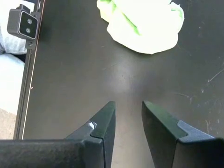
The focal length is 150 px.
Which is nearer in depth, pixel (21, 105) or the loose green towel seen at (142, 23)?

The loose green towel seen at (142, 23).

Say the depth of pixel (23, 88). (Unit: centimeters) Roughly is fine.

Roughly 33 cm.

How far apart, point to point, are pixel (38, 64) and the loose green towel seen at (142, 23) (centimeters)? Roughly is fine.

Roughly 22 cm.

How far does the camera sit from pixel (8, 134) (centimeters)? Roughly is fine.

Roughly 118 cm.

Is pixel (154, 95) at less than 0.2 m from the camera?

No.

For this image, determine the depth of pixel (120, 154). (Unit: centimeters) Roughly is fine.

Roughly 29 cm.

